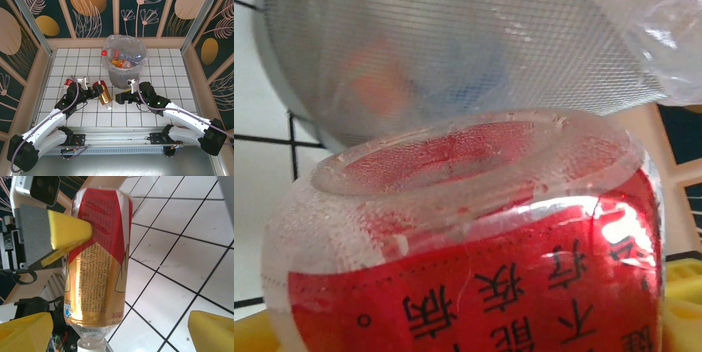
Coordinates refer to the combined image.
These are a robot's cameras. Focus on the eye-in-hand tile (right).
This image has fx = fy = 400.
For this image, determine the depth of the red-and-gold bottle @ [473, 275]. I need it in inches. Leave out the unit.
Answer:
2
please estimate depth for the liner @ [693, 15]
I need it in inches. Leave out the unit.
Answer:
5
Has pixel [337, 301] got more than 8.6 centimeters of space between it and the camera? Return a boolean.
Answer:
false
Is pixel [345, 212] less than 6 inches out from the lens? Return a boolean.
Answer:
true
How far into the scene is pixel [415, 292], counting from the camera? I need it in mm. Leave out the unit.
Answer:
50
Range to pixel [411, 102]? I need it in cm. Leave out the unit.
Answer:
24
